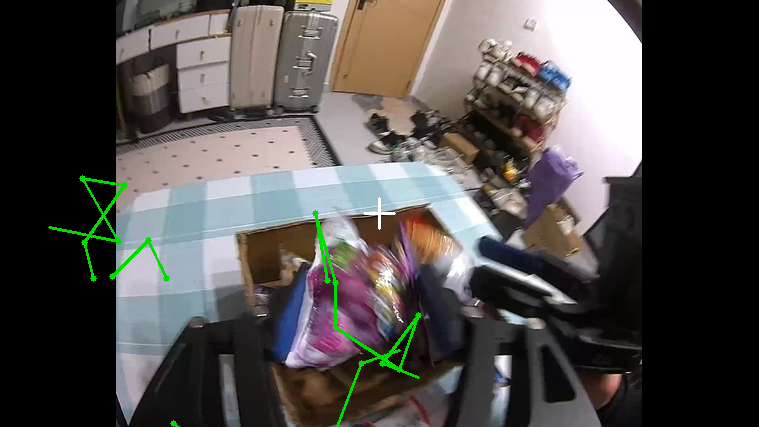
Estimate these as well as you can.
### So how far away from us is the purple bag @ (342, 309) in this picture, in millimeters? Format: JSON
{"result_mm": 105}

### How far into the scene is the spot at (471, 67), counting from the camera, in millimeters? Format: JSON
{"result_mm": 1595}

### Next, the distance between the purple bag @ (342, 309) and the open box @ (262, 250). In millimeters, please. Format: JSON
{"result_mm": 114}

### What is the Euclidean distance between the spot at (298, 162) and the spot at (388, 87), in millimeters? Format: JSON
{"result_mm": 1531}

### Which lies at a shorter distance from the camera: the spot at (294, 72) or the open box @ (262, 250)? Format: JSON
{"result": "open box @ (262, 250)"}

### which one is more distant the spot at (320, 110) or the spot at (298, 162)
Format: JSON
{"result": "spot at (320, 110)"}

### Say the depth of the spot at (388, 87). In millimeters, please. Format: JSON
{"result_mm": 2107}

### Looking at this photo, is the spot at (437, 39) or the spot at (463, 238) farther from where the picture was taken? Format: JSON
{"result": "spot at (437, 39)"}

